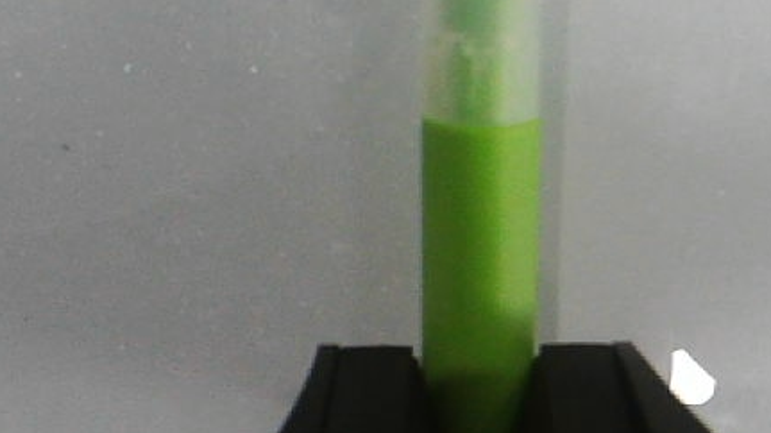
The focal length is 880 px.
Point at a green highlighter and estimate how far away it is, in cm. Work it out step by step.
Pixel: (480, 117)
Endpoints: (423, 221), (539, 221)
Apparent size = 539 - 423 = 116 px
Actual size ~ 1.4 cm
Depth = focal length * actual size / apparent size = 880 * 1.4 / 116 = 10.6 cm
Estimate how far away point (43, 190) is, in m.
0.12
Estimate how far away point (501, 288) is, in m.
0.11
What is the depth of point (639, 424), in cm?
9.5
